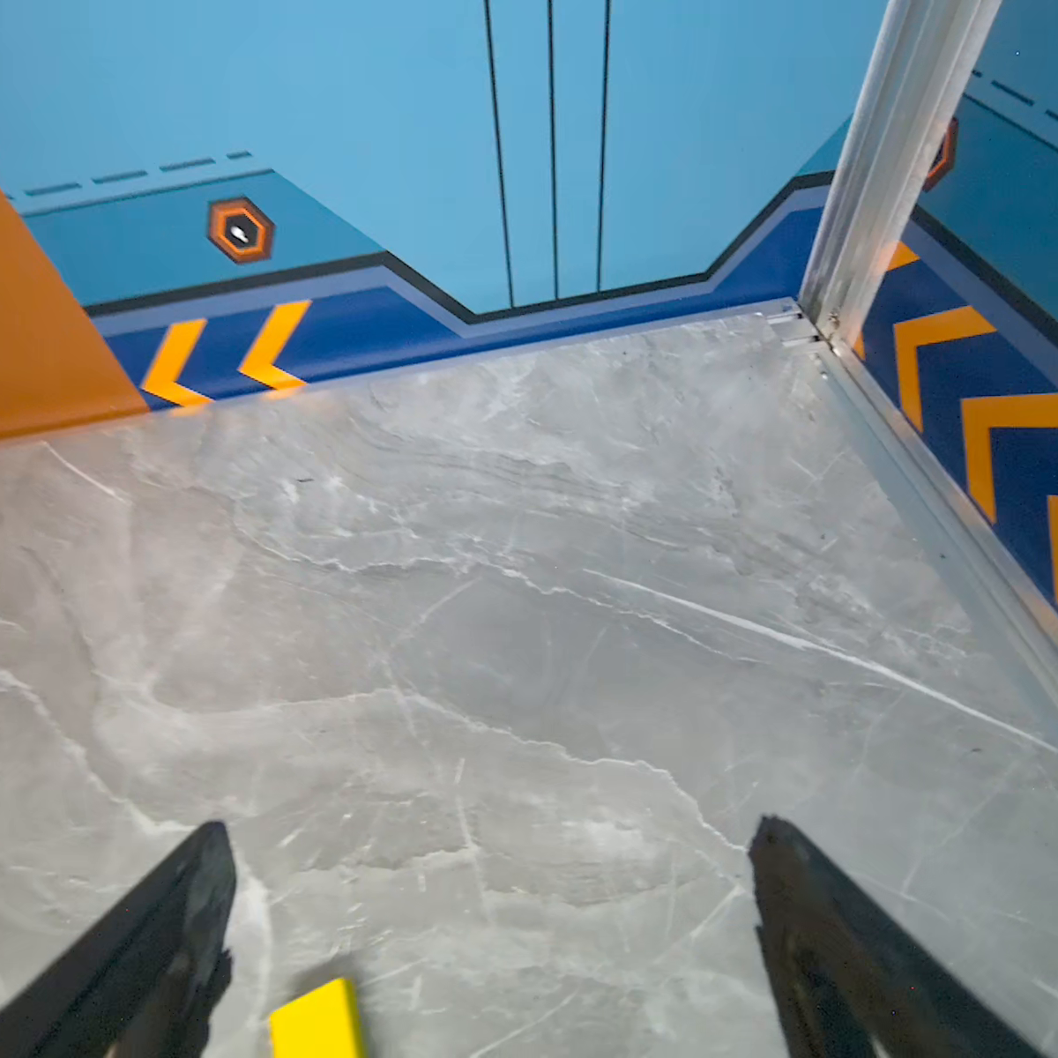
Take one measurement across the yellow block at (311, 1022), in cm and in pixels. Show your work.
Real size ≈ 3.5 cm
Opposite edges: (270, 1027), (358, 1017)
Size in the image = √((358 − 270)² + (1027 − 1017)²) = 89 px
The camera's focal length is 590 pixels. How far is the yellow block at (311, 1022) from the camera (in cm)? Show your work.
Depth = focal length × real size / size in the image = 590 × 3.5 / 89 = 23.2 cm
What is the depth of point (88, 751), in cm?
32.1
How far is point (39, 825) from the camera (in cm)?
30.0
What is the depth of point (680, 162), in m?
0.427
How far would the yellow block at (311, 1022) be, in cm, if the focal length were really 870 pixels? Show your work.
Depth = focal length × real size / size in the image = 870 × 3.5 / 89 = 34.2 cm
